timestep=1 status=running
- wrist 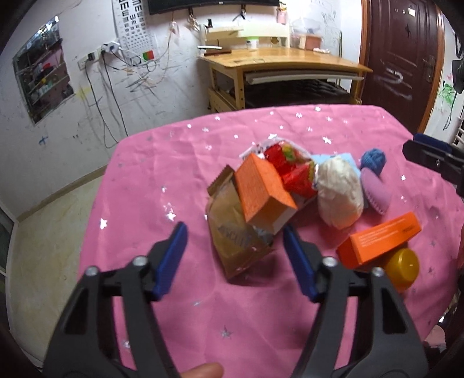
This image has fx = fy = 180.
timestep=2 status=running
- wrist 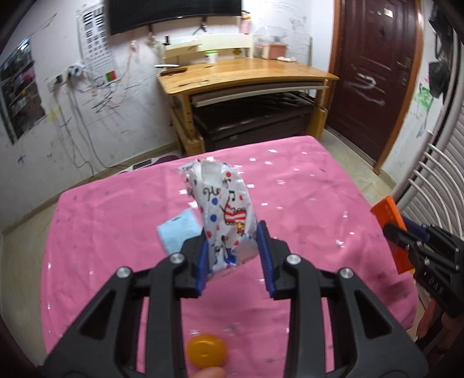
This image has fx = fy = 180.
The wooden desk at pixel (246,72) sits 82.2 cm from the camera.
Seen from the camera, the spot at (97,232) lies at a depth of 20.9 cm.
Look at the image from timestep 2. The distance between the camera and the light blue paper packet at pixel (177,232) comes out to 20.7 cm.
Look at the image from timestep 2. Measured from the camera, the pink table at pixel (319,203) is 24.3 cm away.
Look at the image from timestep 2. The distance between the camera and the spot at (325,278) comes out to 6.7 cm.
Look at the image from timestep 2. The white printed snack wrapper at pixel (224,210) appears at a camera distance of 10.7 cm.
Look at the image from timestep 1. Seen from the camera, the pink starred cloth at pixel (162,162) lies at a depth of 21.3 cm.
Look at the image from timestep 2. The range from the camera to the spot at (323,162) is 30.2 cm.
